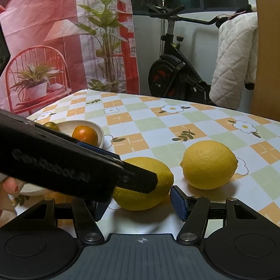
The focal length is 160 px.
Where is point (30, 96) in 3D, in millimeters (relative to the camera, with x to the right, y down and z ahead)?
(-678, -281, 824)

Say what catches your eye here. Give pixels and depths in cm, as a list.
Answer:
- table (191, 121): 33.4 cm

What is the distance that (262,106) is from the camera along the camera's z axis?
44.4cm

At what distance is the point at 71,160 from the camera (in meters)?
0.06

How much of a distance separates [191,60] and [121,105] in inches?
46.01

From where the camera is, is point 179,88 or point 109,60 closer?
point 109,60

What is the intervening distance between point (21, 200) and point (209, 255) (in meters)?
0.25

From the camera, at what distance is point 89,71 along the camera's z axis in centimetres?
97.8

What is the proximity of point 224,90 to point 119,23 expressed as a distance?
81.5 centimetres

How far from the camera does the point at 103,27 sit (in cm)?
87.0

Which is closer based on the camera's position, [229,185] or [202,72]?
[229,185]

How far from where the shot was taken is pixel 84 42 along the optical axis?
2.827 feet

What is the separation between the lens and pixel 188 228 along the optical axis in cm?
6.1

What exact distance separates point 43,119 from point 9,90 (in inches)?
24.71

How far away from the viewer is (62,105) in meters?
0.52

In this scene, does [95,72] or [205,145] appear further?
[95,72]

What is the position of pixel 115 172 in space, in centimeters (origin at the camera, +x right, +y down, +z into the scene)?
(-1.2, 1.5, 7.7)

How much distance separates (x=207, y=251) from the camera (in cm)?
4.3
